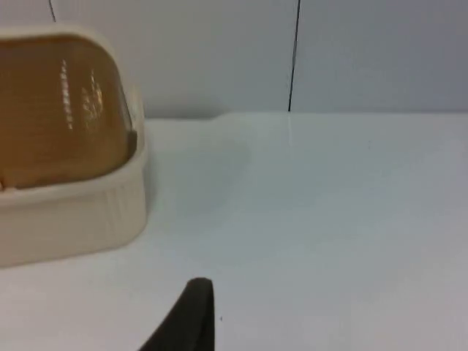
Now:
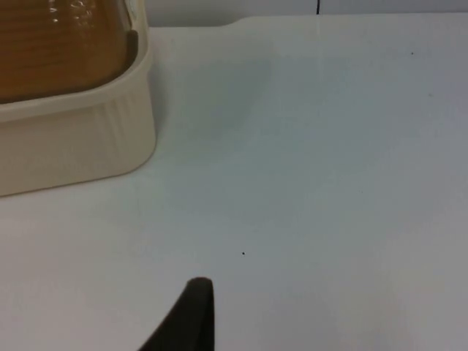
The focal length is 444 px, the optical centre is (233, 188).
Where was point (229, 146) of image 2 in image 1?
[210, 224]
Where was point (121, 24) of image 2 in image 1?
[123, 125]
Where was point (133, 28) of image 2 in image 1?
[133, 127]
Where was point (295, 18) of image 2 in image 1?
[269, 114]
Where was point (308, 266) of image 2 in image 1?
[278, 333]
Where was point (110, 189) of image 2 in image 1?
[104, 262]
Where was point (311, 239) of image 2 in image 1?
[281, 309]
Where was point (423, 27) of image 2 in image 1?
[377, 125]
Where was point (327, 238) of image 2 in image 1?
[295, 307]
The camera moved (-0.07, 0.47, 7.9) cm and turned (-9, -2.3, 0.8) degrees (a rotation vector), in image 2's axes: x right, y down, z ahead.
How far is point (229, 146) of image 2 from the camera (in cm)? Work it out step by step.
Same point in image 1: (210, 224)
Lens distortion: small
Corrected for the turn = (210, 224) rotated by (9, 2.3, -0.8) degrees = (228, 154)
Disparity in y = 154 - 146 = 8 px, too small to triangulate
Depth by eye ≈ 54.6 cm
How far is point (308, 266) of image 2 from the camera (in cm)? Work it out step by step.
Same point in image 1: (278, 333)
Lens distortion: small
Corrected for the turn = (278, 333) rotated by (9, 2.3, -0.8) degrees = (296, 259)
Disparity in x = 296 - 308 = -12 px
Pixels from centre = 296 - 233 = 63 px
Depth = (focal length · move right - pixels from centre · move ahead) / disparity = (444 · (-0.07) - 63 · 7.9) / (-12) = (-31.08 - 497.7) / (-12) = -528.78 / (-12) = 44.1 cm
